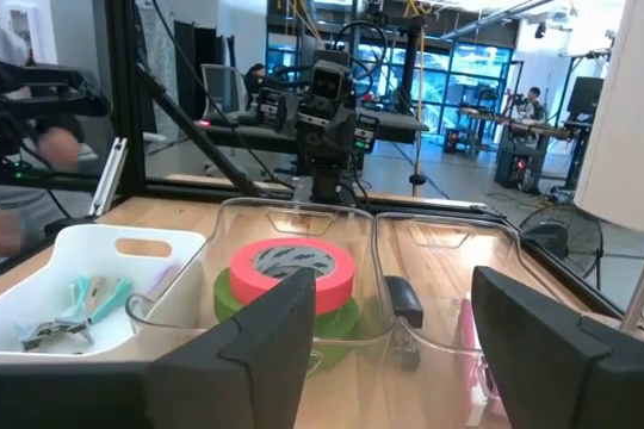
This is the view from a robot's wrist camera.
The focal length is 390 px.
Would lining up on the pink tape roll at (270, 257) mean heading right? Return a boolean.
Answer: False
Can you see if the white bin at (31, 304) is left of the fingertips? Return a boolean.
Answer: True
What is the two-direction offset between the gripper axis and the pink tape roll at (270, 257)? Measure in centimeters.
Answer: Left 10.4 centimeters, down 12.4 centimeters
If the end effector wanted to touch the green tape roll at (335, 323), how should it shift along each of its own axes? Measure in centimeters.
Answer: Left 3.4 centimeters, down 16.3 centimeters, forward 20.6 centimeters
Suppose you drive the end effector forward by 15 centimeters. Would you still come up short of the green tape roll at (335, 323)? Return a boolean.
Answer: True
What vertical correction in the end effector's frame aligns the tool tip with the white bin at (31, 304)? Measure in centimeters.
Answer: Down 13.3 centimeters
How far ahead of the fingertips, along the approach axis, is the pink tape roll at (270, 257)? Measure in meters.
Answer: About 0.263 meters
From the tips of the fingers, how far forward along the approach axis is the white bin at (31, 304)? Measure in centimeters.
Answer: About 18.9 centimeters
